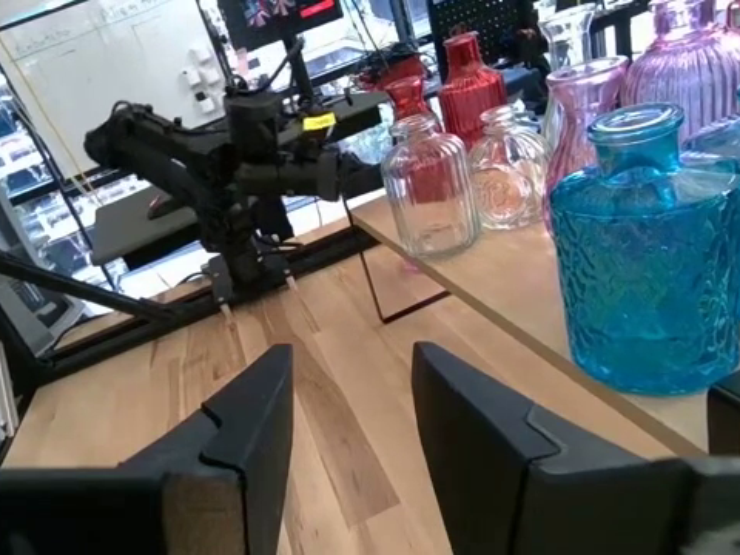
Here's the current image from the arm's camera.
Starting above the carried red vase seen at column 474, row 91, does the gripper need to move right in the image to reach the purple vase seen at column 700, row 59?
yes
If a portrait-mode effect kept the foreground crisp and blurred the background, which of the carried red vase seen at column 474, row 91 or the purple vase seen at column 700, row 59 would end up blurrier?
the carried red vase
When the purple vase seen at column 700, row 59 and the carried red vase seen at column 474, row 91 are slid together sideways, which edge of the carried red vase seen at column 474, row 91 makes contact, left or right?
right
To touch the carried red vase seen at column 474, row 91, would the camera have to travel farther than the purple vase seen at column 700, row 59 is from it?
yes
